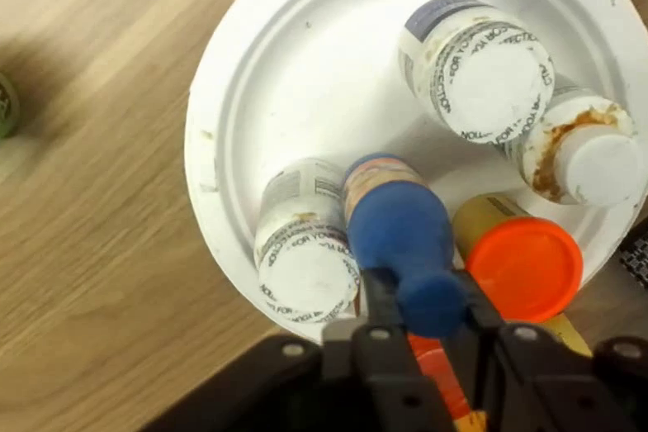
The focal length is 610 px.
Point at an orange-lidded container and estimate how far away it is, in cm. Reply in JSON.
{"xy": [521, 253], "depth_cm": 26.0}
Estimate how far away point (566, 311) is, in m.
0.336
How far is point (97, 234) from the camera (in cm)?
31.7
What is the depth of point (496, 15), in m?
0.212
